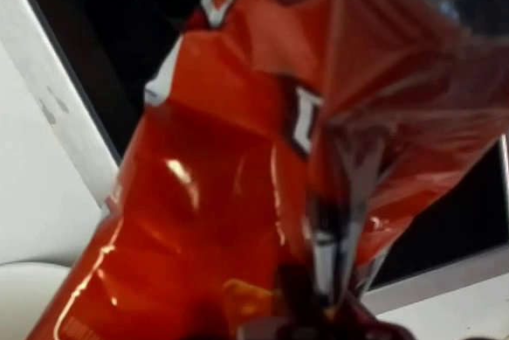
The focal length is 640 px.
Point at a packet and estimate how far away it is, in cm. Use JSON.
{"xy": [379, 37], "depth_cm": 11.8}
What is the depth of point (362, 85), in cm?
11.9
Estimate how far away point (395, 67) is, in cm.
11.8
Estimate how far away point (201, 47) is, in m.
0.143
